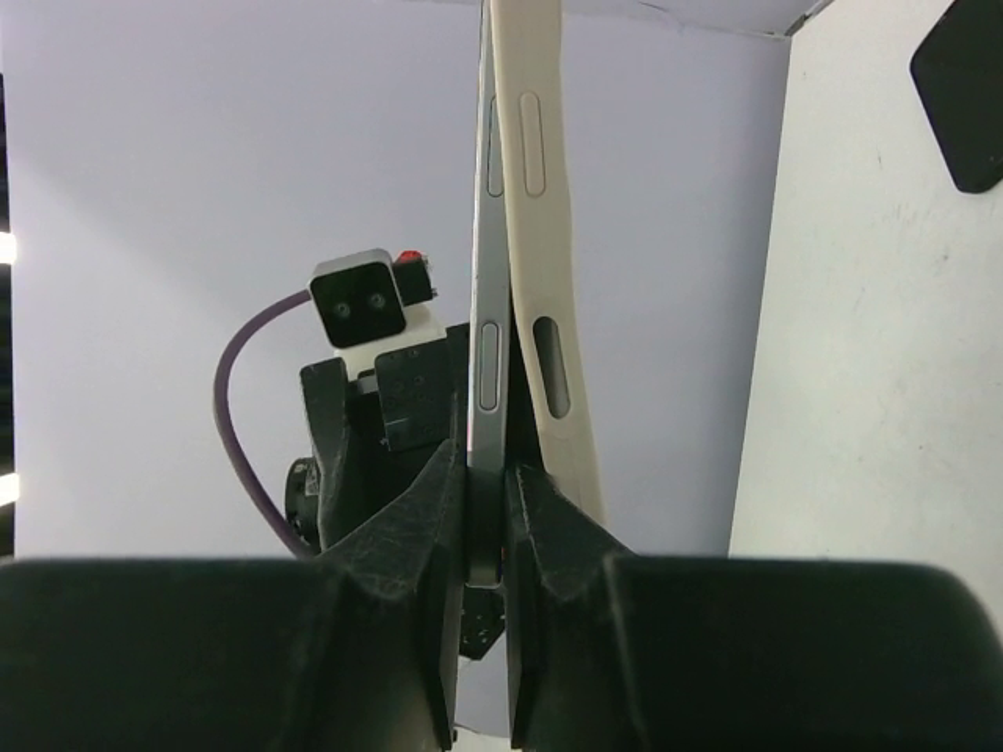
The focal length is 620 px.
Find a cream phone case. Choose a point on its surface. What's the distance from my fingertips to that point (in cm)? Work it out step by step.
Where the fingertips would meet: pixel (486, 451), depth ≈ 14.9 cm
Cream phone case: pixel (524, 24), depth ≈ 11.3 cm
Ahead = object depth - fingertip depth = 11.3 - 14.9 = -3.6 cm
Right of the fingertips ≈ 0.8 cm
Down from the fingertips ≈ -8.3 cm
Distance = √(ahead² + right² + down²) = √((-3.6)² + 0.8² + (-8.3)²) = 9.1 cm
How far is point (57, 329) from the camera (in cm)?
75.1
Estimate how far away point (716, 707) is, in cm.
2.9
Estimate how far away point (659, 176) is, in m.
0.771
